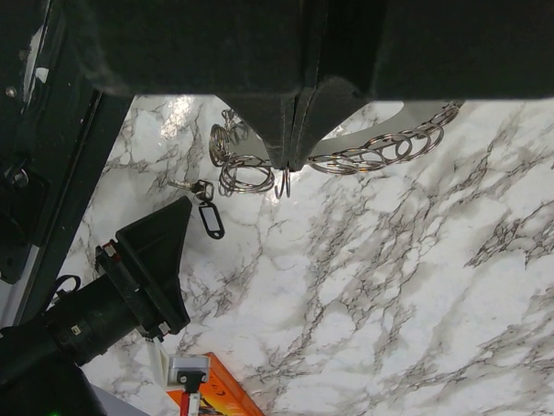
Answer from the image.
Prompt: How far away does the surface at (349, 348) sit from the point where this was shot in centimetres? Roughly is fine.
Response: 46 centimetres.

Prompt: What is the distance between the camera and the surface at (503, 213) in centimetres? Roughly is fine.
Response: 34 centimetres.

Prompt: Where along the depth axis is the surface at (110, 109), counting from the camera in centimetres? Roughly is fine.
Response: 36 centimetres.

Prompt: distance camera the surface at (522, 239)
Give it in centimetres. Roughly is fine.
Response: 35 centimetres.

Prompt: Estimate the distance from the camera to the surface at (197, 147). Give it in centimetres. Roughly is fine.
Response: 36 centimetres.

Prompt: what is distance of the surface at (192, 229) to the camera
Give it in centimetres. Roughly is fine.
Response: 41 centimetres.

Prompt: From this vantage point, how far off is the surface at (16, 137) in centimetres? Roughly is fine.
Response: 39 centimetres.

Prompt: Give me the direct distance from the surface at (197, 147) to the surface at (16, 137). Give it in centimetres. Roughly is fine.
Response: 21 centimetres.

